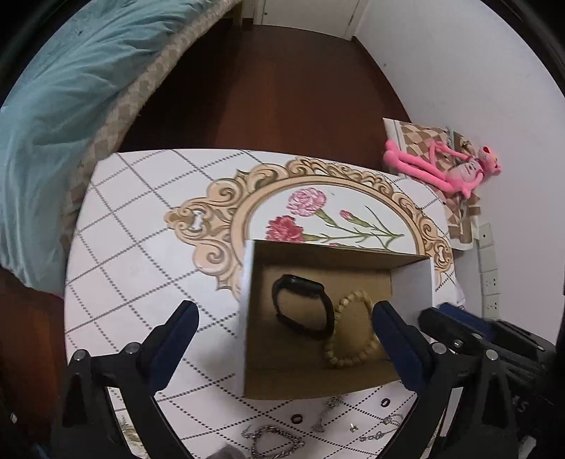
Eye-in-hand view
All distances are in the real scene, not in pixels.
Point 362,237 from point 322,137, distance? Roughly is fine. 76 centimetres
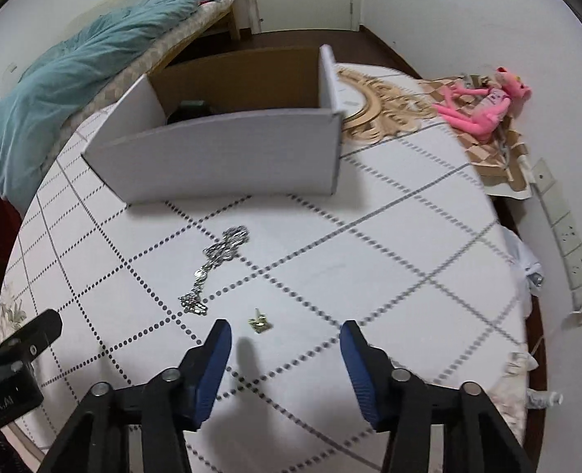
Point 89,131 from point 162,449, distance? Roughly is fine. 44 centimetres
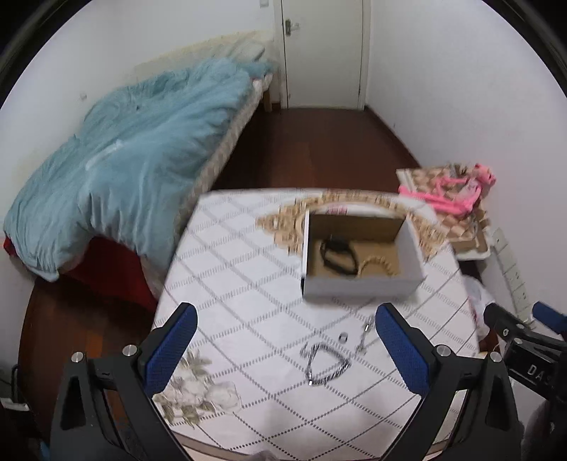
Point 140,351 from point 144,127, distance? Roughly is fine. 86 centimetres
